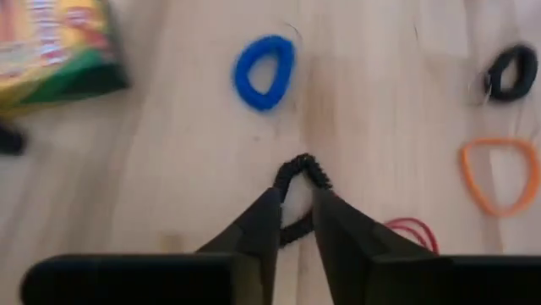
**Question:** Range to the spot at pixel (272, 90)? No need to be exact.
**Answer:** I'd say 0.18 metres.

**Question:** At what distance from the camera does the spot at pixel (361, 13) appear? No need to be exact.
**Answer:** About 0.22 metres from the camera.

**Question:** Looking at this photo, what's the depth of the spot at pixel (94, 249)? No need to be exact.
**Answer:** Around 0.15 metres.

